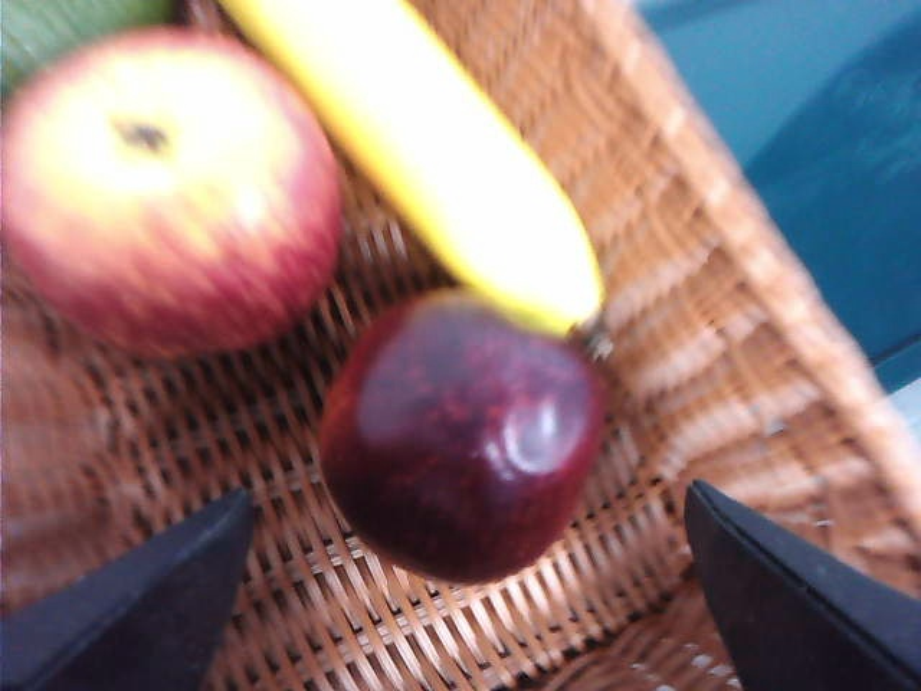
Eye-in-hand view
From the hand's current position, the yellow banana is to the left.
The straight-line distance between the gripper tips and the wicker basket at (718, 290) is 7.9 centimetres.
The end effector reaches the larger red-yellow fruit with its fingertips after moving 5.9 centimetres left, 5.6 centimetres up and 2.2 centimetres forward.
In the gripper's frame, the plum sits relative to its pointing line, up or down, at 1.2 centimetres up.
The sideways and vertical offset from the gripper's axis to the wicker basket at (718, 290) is 5.8 centimetres right and 2.9 centimetres up.
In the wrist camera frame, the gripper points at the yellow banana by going up.
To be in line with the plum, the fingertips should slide 0.3 centimetres left.
